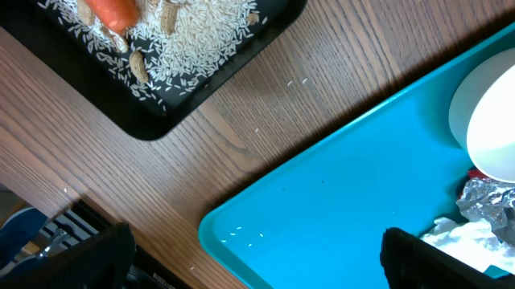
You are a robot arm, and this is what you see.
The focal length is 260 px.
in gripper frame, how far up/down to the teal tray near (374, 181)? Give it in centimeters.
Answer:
8.8 cm down.
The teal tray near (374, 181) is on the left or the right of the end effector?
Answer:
Right.
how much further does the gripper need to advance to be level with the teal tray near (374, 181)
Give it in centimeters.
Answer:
16.8 cm.
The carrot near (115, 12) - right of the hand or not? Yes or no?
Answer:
No.
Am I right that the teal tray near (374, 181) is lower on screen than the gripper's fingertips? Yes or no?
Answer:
No.
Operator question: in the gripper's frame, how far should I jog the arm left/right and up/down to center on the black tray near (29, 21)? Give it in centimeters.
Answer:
19.2 cm left; 7.0 cm up.
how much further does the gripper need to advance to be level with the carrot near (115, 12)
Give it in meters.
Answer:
0.138 m.
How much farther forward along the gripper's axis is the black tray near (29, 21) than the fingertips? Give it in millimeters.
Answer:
170 mm.
